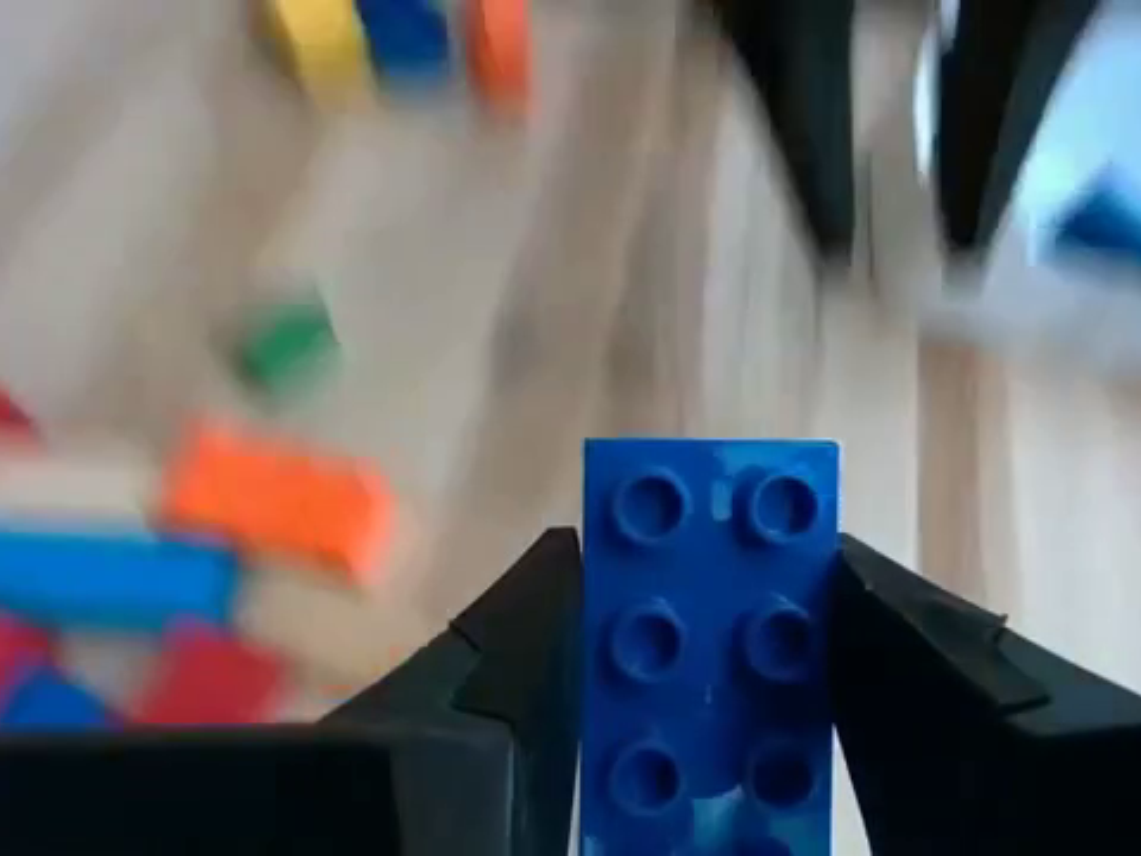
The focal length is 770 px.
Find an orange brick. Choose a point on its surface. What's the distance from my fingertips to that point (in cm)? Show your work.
Where the fingertips would meet: pixel (704, 564), depth ≈ 10.9 cm
Orange brick: pixel (298, 502), depth ≈ 23.6 cm
Forward = object depth - fingertip depth = 23.6 - 10.9 = 12.7 cm
Right of the fingertips ≈ -11.2 cm
Down from the fingertips ≈ 0.3 cm
Distance = √(forward² + right² + down²) = √(12.7² + (-11.2)² + 0.3²) = 16.9 cm
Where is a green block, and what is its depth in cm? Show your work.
Pixel: (288, 348)
Opposite edges: (238, 360), (332, 332)
Span in the image = √((332 - 238)² + (360 - 332)²) = 98 px
Real span ≈ 3.2 cm
Depth = focal length × real span / span in the image = 770 × 3.2 / 98 = 25.1 cm
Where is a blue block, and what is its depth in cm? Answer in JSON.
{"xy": [709, 533], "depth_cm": 9.5}
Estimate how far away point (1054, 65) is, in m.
0.180
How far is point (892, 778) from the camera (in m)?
0.075
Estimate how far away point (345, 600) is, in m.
0.232
